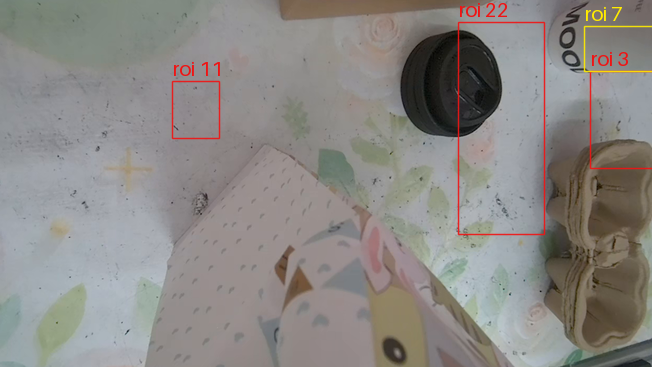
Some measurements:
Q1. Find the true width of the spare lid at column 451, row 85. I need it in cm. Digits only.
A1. 9.2

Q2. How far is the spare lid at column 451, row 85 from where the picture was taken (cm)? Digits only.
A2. 31.0

